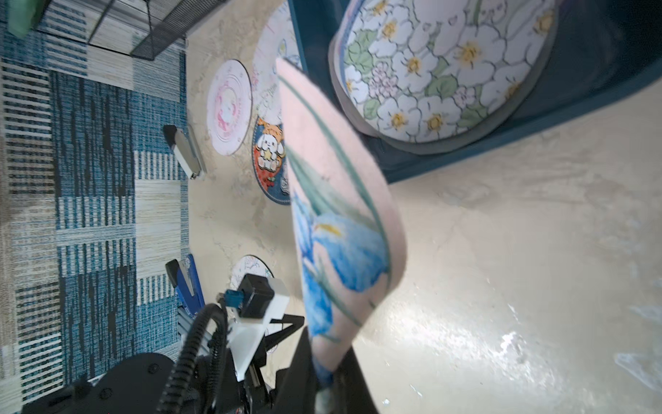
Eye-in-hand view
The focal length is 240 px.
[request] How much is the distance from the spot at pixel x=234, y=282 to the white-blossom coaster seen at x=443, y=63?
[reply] 518 mm
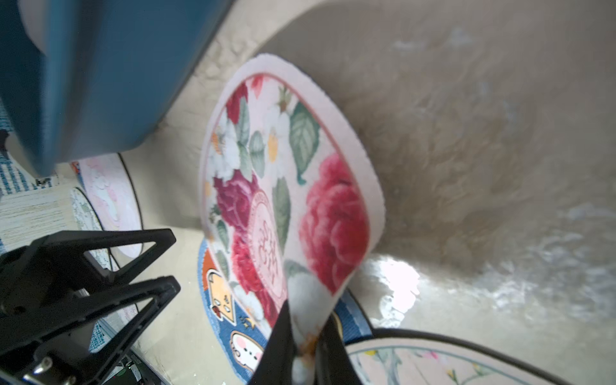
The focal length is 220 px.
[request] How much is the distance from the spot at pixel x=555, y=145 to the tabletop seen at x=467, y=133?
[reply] 23 mm
